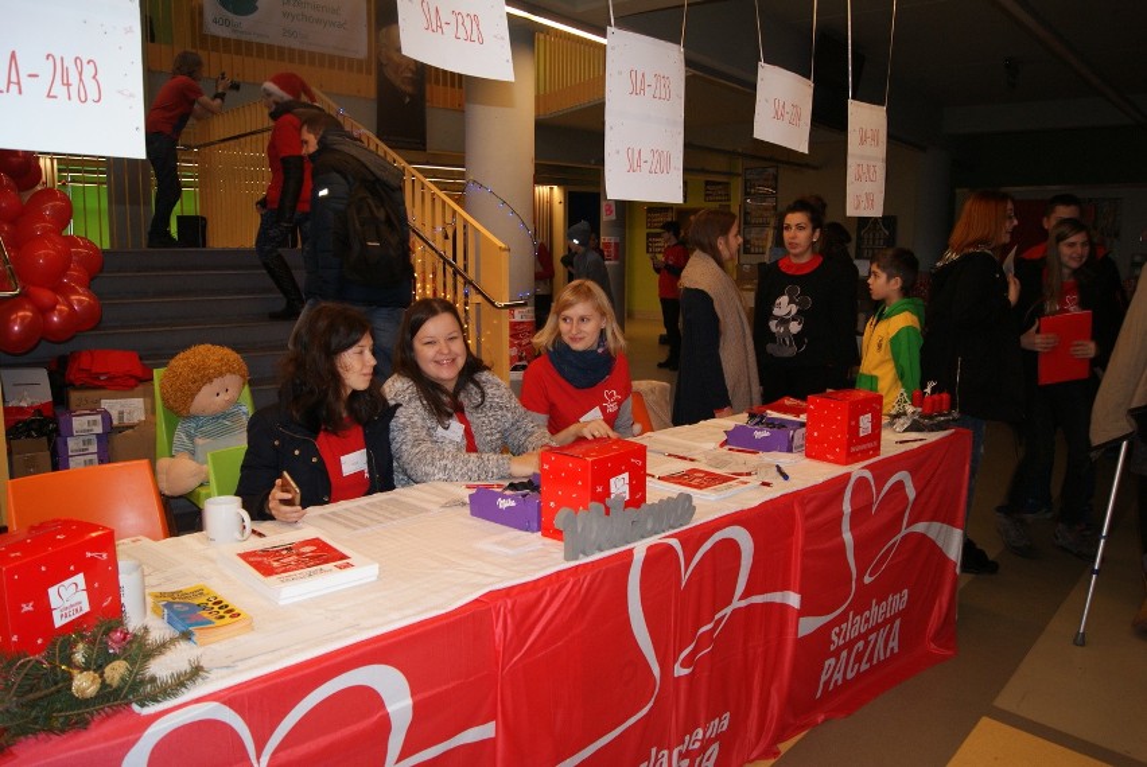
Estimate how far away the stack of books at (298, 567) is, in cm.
162.6
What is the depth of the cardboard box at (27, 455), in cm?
429.7
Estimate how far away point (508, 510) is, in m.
1.99
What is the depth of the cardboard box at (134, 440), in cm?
399.0
